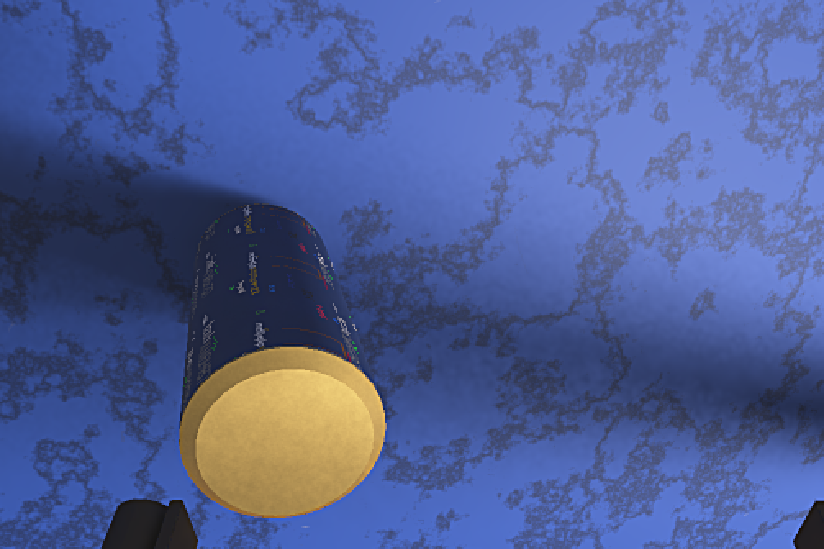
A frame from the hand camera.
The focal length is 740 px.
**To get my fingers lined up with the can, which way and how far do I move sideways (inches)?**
2.0 left

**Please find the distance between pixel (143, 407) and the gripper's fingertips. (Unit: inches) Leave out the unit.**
9.3

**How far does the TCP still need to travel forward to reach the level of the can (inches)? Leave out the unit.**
2.1

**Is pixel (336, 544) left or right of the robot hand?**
left

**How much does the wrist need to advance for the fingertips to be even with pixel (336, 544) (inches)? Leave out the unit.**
5.5

